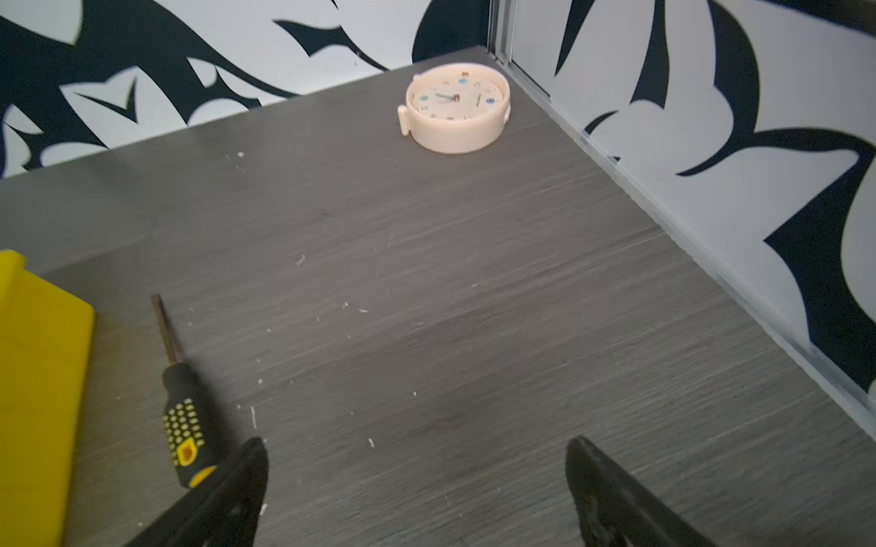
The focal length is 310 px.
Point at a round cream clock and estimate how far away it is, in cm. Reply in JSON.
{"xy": [454, 112], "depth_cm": 33.4}
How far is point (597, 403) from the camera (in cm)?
20.3
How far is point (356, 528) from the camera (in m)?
0.18
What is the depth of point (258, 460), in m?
0.09
